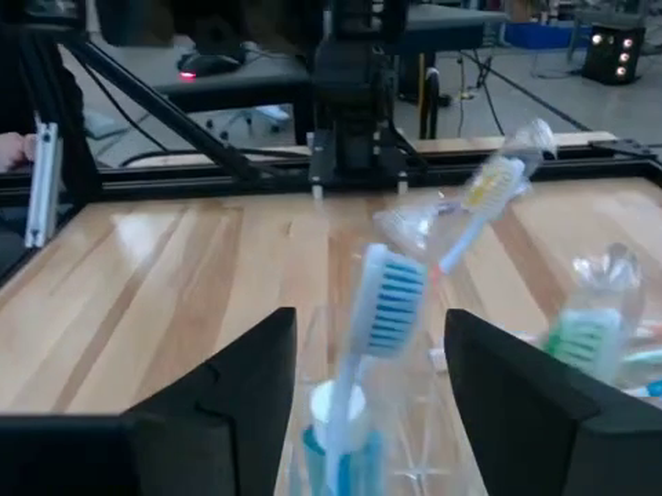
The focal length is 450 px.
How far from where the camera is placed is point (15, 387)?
31.6cm

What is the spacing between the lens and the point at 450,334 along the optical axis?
0.323 feet

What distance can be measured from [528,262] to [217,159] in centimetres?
37.0

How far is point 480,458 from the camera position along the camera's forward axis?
0.085 meters

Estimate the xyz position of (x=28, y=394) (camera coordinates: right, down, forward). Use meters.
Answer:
(-0.212, 0.103, 0.309)

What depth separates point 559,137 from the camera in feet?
2.252

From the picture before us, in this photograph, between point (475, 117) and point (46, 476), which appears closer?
point (46, 476)

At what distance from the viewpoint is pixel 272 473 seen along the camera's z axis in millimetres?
82

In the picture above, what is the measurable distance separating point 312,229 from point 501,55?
555.8cm

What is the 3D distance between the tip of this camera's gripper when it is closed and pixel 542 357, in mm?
42

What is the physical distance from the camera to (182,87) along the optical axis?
85.0cm

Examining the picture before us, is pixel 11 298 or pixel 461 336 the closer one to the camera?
pixel 461 336

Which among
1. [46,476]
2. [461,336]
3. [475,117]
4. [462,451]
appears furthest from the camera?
[475,117]

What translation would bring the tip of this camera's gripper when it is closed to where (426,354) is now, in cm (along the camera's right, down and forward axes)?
(5.9, 5.8, 21.4)

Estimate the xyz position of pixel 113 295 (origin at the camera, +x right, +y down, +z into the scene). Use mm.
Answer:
(-197, 43, 403)

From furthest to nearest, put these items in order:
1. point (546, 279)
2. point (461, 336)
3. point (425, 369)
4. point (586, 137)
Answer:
1. point (586, 137)
2. point (546, 279)
3. point (425, 369)
4. point (461, 336)

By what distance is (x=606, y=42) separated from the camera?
160.67 inches

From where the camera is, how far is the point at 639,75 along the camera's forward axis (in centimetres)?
433.4

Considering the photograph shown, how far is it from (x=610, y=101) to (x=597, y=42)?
0.852 meters

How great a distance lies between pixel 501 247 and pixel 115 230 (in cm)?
42.0

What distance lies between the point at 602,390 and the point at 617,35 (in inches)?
197.90

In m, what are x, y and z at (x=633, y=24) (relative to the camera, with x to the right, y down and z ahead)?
(2.732, -2.022, 4.015)

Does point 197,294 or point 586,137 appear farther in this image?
point 586,137

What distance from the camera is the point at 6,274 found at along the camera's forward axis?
440 mm

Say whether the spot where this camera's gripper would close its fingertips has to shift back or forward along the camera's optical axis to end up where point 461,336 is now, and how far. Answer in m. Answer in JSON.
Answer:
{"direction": "back", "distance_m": 0.017}

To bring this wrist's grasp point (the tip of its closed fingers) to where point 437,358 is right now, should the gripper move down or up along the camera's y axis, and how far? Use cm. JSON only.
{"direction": "down", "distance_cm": 6.1}

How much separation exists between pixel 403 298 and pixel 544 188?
50.6 centimetres
